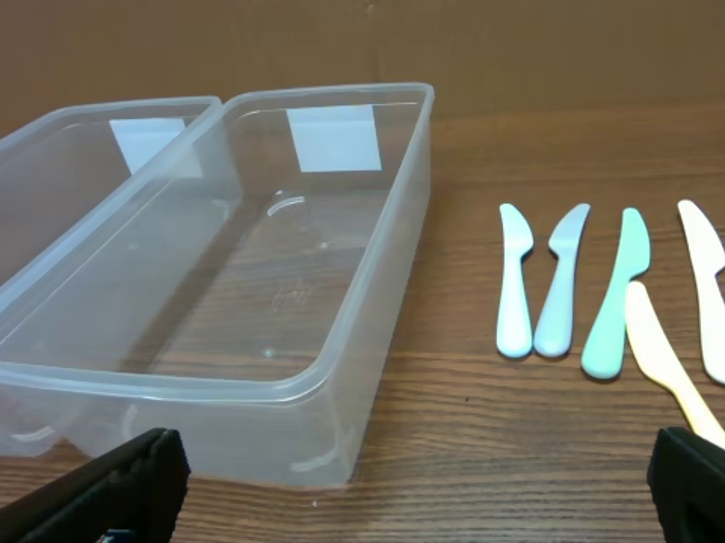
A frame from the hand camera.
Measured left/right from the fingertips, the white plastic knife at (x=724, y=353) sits eighteen centimetres to the right.
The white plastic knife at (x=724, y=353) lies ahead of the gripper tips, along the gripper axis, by seventeen centimetres.
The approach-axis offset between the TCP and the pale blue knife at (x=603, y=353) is seventeen centimetres.
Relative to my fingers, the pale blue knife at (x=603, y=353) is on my right.
